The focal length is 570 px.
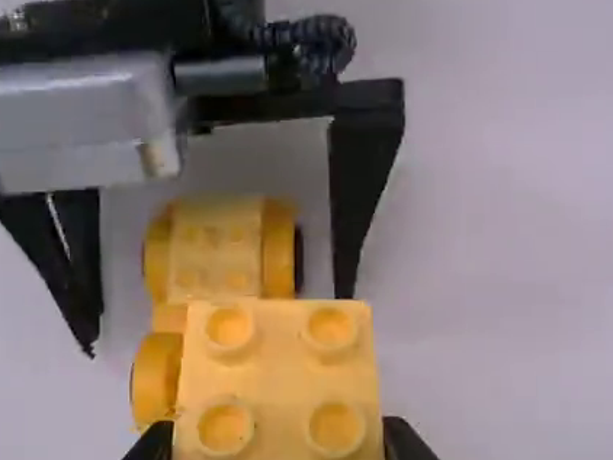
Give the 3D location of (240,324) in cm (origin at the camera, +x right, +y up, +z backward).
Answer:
(-1.1, -1.6, -9.6)

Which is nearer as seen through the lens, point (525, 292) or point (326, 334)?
point (326, 334)

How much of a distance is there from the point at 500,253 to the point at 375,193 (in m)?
0.089

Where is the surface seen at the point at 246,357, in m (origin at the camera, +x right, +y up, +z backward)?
(-0.010, -0.021, -0.092)

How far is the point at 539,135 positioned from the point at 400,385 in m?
0.131

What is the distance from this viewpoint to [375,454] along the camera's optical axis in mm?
83

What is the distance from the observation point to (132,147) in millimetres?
112

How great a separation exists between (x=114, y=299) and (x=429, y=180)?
0.474 ft

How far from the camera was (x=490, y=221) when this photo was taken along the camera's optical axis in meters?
0.248

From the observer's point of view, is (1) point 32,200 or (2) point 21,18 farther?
(1) point 32,200

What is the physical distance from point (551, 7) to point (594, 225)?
11.6 cm

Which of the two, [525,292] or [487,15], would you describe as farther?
[487,15]

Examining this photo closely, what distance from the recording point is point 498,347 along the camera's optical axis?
229 mm

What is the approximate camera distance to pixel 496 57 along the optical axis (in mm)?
278

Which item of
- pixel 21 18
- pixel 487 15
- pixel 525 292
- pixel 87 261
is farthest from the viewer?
pixel 487 15

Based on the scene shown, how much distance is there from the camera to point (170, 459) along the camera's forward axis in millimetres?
79

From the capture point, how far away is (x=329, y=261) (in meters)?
0.240

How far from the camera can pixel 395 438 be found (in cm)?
8.2

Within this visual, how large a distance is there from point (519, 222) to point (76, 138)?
0.637ft

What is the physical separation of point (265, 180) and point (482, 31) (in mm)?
132

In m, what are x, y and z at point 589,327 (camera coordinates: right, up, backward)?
(0.114, -0.039, -0.232)

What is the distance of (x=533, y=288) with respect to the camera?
0.238 metres

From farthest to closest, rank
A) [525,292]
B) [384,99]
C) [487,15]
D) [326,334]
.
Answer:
[487,15] > [525,292] > [384,99] > [326,334]
